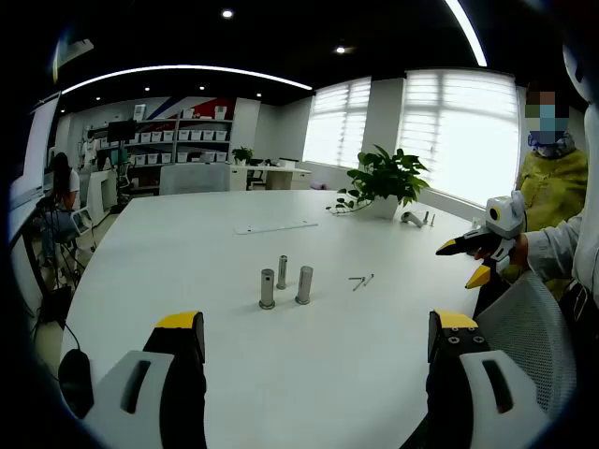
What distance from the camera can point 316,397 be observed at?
6.20 inches

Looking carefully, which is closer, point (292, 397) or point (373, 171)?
point (292, 397)

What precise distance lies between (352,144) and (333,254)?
285.9cm

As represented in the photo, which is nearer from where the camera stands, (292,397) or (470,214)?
(292,397)

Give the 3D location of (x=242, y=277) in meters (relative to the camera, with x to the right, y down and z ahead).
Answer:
(-0.135, 0.094, 0.355)

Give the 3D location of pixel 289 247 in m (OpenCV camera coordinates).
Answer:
(-0.061, 0.050, 0.512)

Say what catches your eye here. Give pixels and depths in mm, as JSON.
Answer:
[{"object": "metal pins", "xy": [282, 283], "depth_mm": 324}]

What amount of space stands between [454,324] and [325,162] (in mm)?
3558

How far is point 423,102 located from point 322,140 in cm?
195.5

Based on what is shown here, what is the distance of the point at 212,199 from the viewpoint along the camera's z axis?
86.7cm

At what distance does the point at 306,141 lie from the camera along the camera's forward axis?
371.7 cm

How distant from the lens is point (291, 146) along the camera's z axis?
13.347 ft

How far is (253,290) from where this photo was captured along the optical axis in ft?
1.063

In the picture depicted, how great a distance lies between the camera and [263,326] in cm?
25.1

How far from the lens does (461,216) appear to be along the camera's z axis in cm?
181.8

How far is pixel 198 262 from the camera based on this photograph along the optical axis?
1.213 feet

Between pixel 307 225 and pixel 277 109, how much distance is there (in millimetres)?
4774

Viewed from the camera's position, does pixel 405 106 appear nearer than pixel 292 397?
No
